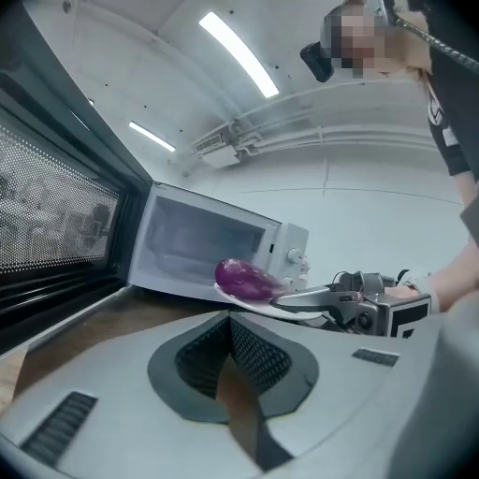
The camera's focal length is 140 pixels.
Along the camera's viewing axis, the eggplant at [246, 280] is 167 millimetres out.
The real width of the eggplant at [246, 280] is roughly 45 millimetres.
